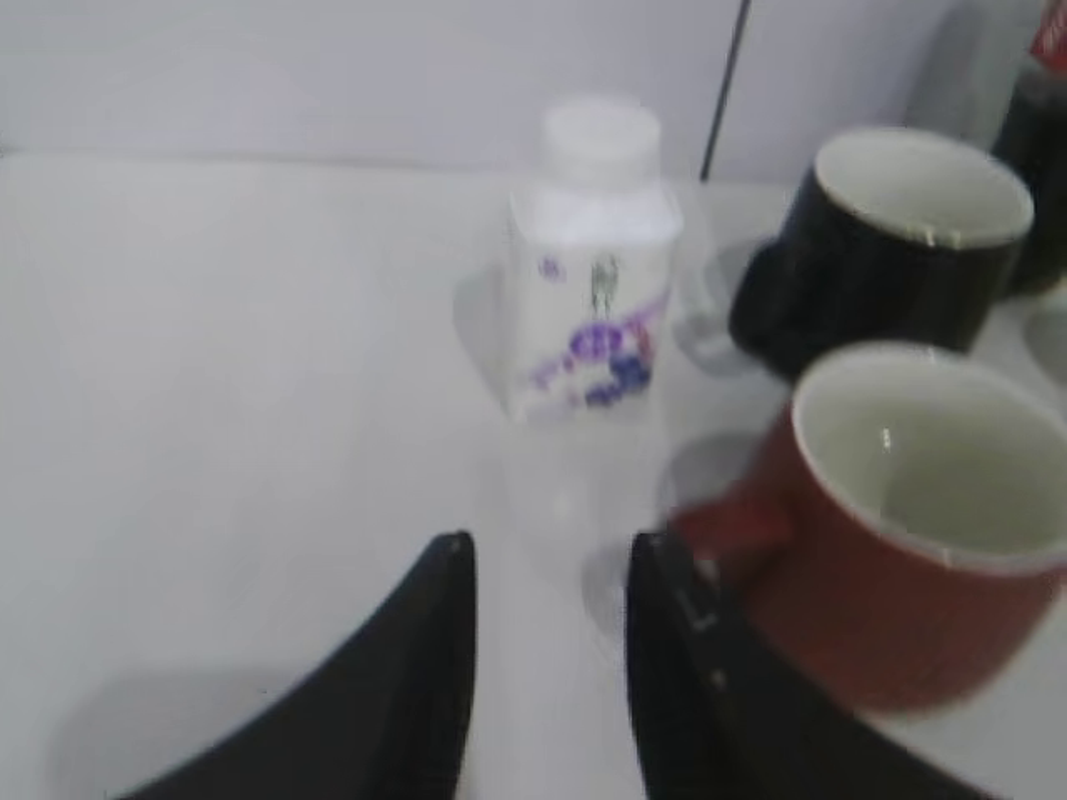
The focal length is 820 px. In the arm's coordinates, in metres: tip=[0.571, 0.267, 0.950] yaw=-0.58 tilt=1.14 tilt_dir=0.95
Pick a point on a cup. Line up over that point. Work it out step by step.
Cup: pixel (887, 537)
Where the gripper would land: below the picture
Offset right in the picture ≈ 0.086 m
Offset up in the picture ≈ 0.046 m
Picture right, in the arm's axes = (cos(yaw), sin(yaw)) = (cos(-0.58), sin(-0.58)) = (0.836, -0.548)
Picture up, in the arm's axes = (-sin(yaw), cos(yaw)) = (0.548, 0.836)
Move = offset right · picture right + offset up · picture up = 0.086 · (0.836, -0.548) + 0.046 · (0.548, 0.836) = (0.097, -0.009) m
New position = tip + move = (0.571, 0.267) + (0.097, -0.009) = (0.668, 0.258) m
Distance to move = √(0.097² + (-0.009)²) = 0.097 m
Lined up before moving (within 0.02 m)? 0.097 ≥ 0.02, so no
